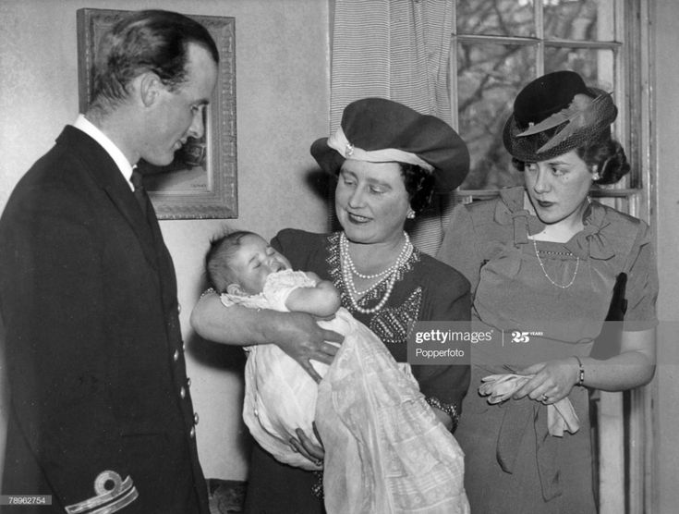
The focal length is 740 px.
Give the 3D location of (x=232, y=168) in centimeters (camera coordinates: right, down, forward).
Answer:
(-36, -29, 247)

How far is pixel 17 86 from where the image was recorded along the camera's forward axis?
222 centimetres

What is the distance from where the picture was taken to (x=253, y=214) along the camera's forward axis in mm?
2543

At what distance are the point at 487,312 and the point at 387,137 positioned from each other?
0.53m

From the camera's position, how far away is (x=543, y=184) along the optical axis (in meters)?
1.78

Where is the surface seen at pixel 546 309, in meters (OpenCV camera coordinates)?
(0.51, 0.13, 1.82)

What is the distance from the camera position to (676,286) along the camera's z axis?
9.21ft

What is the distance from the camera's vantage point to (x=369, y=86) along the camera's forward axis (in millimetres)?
2396

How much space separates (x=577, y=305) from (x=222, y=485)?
1354 millimetres

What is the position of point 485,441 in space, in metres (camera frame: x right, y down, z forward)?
(0.36, 0.45, 1.81)

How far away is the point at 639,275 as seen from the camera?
183 centimetres

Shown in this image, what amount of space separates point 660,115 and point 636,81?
0.16 meters

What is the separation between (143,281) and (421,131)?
2.28 ft

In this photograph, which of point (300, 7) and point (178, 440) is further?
point (300, 7)

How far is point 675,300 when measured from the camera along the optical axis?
9.21 feet

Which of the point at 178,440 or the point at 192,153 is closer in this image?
the point at 178,440

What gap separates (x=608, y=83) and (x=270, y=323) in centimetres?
200

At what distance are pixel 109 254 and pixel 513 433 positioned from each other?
1.09 metres

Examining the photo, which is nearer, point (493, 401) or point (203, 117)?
point (493, 401)

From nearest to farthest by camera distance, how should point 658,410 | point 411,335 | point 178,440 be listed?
point 178,440, point 411,335, point 658,410

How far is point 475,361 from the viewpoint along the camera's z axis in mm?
1847

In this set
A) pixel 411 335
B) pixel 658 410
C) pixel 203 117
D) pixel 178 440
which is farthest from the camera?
pixel 658 410

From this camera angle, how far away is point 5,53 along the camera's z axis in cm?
221
